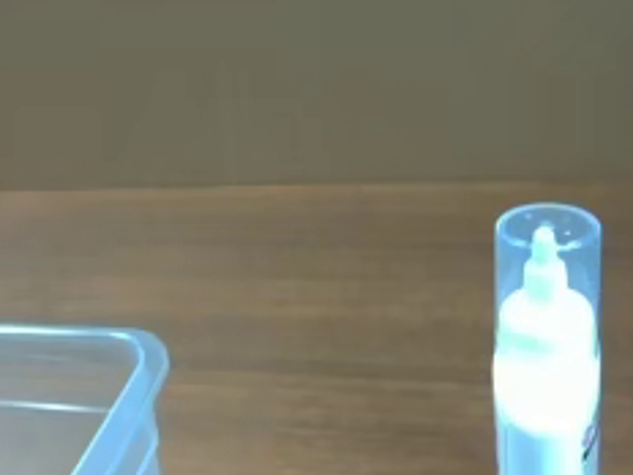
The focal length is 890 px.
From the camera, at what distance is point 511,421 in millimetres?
266

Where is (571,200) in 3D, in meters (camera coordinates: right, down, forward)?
(0.166, -0.025, 0.589)

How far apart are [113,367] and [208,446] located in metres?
0.12

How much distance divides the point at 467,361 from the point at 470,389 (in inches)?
0.90

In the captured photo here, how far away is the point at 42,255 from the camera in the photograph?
601mm

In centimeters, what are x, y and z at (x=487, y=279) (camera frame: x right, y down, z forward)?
(9.6, 2.4, 51.1)

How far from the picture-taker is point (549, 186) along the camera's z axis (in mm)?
614

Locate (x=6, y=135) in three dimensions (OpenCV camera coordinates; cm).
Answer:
(-24.7, -8.2, 69.1)

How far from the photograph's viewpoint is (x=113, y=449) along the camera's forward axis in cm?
25.3

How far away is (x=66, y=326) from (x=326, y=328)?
15.5 centimetres

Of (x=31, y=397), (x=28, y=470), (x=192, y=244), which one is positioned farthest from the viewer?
(x=192, y=244)

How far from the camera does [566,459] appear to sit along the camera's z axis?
0.27 metres

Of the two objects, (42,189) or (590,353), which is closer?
(590,353)

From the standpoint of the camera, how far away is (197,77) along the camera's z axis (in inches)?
25.08

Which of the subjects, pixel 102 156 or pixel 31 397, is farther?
pixel 102 156

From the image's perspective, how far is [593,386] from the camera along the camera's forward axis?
0.27m

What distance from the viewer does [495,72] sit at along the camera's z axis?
1.958 ft

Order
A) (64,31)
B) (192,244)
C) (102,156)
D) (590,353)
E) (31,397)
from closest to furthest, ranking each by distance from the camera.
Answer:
(590,353) < (31,397) < (192,244) < (64,31) < (102,156)

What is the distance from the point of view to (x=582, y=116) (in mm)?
601

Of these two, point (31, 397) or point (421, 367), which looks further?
point (421, 367)

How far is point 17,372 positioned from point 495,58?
15.58 inches

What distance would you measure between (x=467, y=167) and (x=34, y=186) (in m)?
0.34

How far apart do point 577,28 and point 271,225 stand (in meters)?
0.24
